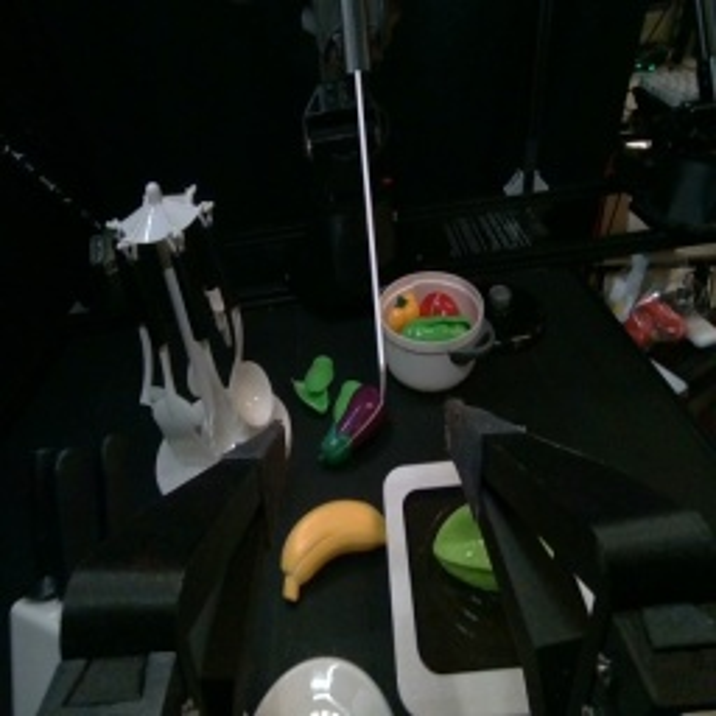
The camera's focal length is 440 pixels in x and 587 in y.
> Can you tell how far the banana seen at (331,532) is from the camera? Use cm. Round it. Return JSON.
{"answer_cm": 34}
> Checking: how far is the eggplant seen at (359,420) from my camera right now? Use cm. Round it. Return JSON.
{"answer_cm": 41}
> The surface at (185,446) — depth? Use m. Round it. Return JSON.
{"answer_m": 0.38}
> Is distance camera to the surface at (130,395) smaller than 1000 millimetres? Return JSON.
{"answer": true}
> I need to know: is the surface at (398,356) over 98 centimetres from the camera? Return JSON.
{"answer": false}
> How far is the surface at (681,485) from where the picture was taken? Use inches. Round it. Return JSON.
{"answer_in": 15}
